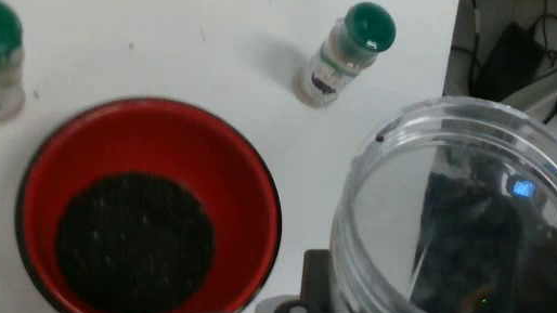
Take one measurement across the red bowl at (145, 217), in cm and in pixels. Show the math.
Physical span ≈ 15.4 cm
Edges: (27, 270), (265, 164)
Span in pixels = √((265 - 27)² + (270 - 164)²) = 261 px
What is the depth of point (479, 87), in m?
1.26
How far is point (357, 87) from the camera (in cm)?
54.4
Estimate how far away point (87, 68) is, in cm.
46.6
